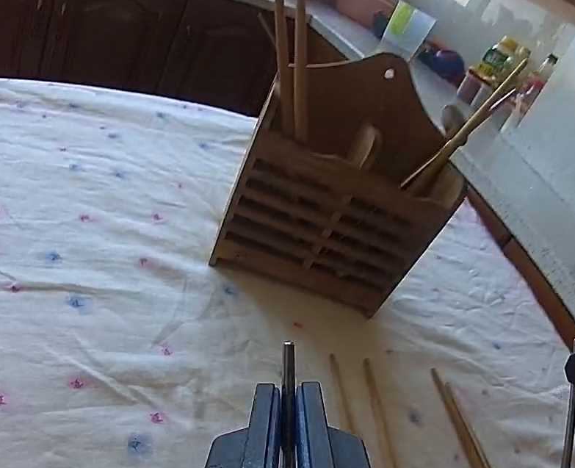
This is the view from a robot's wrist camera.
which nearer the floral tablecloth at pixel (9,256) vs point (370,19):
the floral tablecloth at pixel (9,256)
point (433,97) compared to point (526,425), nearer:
point (526,425)
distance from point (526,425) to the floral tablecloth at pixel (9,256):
44 cm
